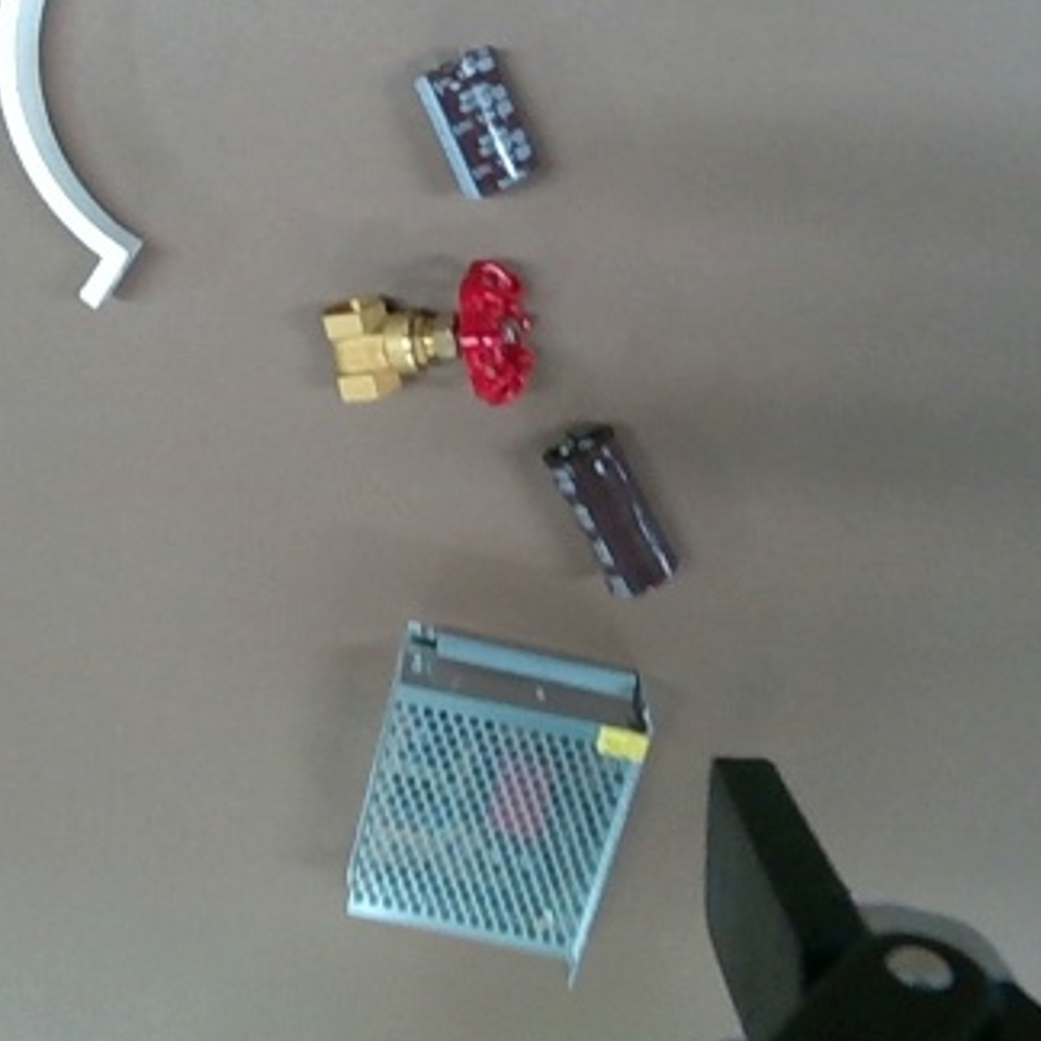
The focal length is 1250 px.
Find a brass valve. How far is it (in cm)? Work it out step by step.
Pixel: (383, 342)
Endpoints: (334, 356), (449, 329)
Apparent size = √((449 − 334)² + (356 − 329)²) = 118 px
Actual size ≈ 4.4 cm
Depth = focal length × actual size ÷ apparent size = 1250 × 4.4 ÷ 118 = 46.6 cm
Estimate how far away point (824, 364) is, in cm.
47.3
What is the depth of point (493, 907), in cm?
51.4
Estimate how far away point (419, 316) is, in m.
0.461
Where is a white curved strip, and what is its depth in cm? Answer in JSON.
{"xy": [17, 20], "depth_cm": 43.2}
